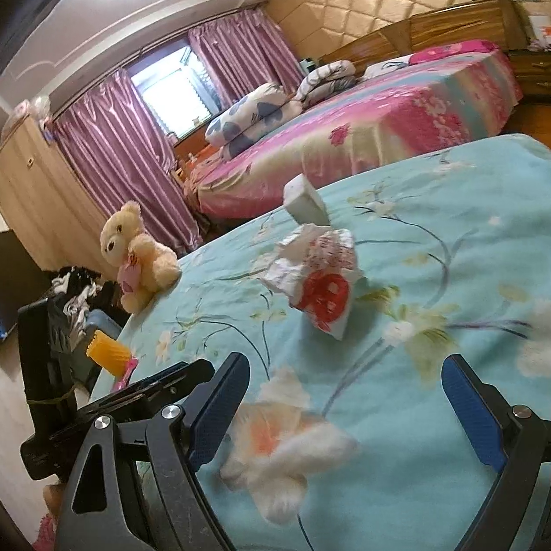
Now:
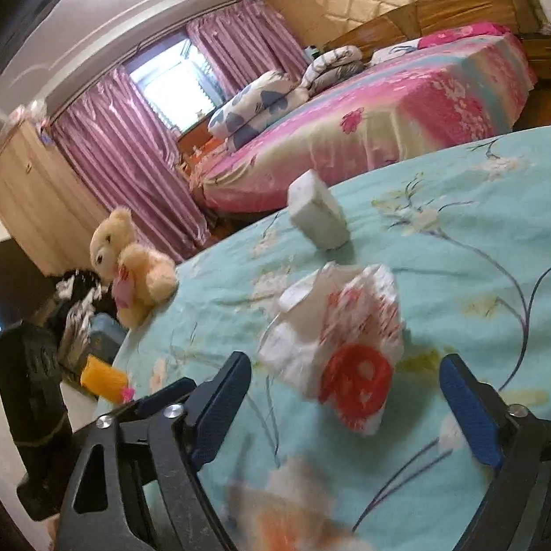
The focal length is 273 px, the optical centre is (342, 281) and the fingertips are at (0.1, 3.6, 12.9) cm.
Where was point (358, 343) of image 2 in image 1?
[327, 272]
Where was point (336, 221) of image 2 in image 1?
[320, 211]
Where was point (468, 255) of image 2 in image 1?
[412, 229]
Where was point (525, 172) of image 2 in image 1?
[465, 171]
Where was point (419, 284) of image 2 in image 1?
[374, 249]
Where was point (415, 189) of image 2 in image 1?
[381, 188]
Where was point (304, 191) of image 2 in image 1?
[296, 189]
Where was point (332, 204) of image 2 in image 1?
[317, 199]
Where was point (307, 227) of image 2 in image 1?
[297, 214]
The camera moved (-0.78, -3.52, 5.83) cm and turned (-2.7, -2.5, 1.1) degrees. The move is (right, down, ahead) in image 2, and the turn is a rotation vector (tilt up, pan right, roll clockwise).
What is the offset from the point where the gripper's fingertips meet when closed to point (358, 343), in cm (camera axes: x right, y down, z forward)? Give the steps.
Match in image 1: (327, 272)
Lens distortion: small
Corrected for the turn = (327, 272) rotated by (2.7, 2.5, -1.1) degrees = (339, 259)
Disparity in y = 259 - 343 = -84 px
Pixels from centre = 259 - 281 = -22 px
Depth = (focal length * move down - pixels from centre * move ahead) / disparity = (273 * (-3.52) - (-22) * 5.83) / (-84) = (-960.96 - (-128.26)) / (-84) = -832.7 / (-84) = 9.9 cm
Right of the camera = (x - centre x) * depth / focal length = (358 - 342) * 9.9 / 273 = 0.6 cm
Down from the camera = (y - centre y) * depth / focal length = (343 - 281) * 9.9 / 273 = 2.2 cm
Offset = (right, down, depth) - fingertips = (0.6, 2.2, 9.9) - (0.1, 3.6, 12.9) = (0.5, -1.4, -3.0) cm
Between the fingers? no
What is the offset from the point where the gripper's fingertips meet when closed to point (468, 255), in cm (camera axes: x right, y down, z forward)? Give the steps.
Match in image 1: (412, 229)
Lens distortion: too large to triangulate
Estimated depth ≈ 13.4 cm
Right of the camera ≈ 6.7 cm
Down from the camera ≈ -1.4 cm
Offset = (right, down, depth) - fingertips = (6.7, -1.4, 13.4) - (0.1, 3.6, 12.9) = (6.6, -5.0, 0.5) cm
Between the fingers? no
